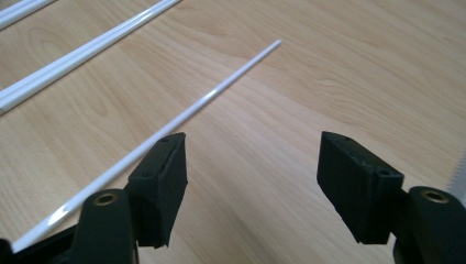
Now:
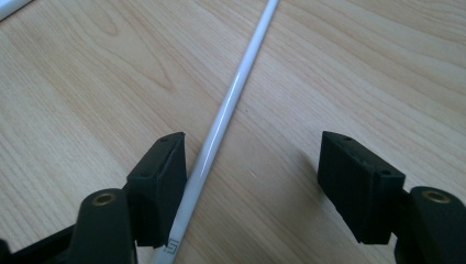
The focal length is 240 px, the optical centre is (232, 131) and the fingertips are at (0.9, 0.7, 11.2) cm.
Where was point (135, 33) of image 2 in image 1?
[119, 114]
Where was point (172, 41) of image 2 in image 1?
[145, 120]
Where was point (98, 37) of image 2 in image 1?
[91, 117]
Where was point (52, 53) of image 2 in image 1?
[56, 128]
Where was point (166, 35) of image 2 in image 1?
[142, 116]
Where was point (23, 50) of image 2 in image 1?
[35, 125]
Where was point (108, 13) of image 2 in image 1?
[100, 98]
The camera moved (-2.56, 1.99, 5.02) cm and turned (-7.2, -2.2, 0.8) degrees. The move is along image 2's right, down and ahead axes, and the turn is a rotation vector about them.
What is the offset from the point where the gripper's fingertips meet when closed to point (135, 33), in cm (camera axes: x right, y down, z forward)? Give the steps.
Same point in image 1: (119, 114)
Lens distortion: small
Without the rotation = (119, 114) rotated by (7.2, 2.2, -0.8) degrees = (128, 85)
Parallax in y = 85 - 33 = 52 px
Pixels from centre = 85 - 131 = -46 px
Depth = (focal length × move down - pixels from centre × move ahead) / parallax = (240 × 1.99 - (-46) × 5.02) / 52 = (477.6 - (-230.92)) / 52 = 708.52 / 52 = 13.6 cm
Right of the camera = (x - centre x) × depth / focal length = (135 - 232) × 13.6 / 240 = -5.5 cm
Down from the camera = (y - centre y) × depth / focal length = (33 - 131) × 13.6 / 240 = -5.6 cm
From the fingertips = (right, down, depth) - fingertips = (-5.5, -5.6, 13.6) - (0.9, 0.7, 11.2) = (-6.4, -6.3, 2.4) cm
Between the fingers? no
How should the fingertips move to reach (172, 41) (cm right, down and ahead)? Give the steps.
Same point in image 1: (145, 120)
Lens distortion: small
Without the rotation = (145, 120) rotated by (7.2, 2.2, -0.8) degrees = (154, 91)
Parallax in y = 91 - 41 = 50 px
Pixels from centre = 91 - 131 = -40 px
Depth = (focal length × move down - pixels from centre × move ahead) / parallax = (240 × 1.99 - (-40) × 5.02) / 50 = (477.6 - (-200.8)) / 50 = 678.4 / 50 = 13.6 cm
Right of the camera = (x - centre x) × depth / focal length = (172 - 232) × 13.6 / 240 = -3.4 cm
Down from the camera = (y - centre y) × depth / focal length = (41 - 131) × 13.6 / 240 = -5.1 cm
From the fingertips = (right, down, depth) - fingertips = (-3.4, -5.1, 13.6) - (0.9, 0.7, 11.2) = (-4.3, -5.8, 2.4) cm
Between the fingers? no
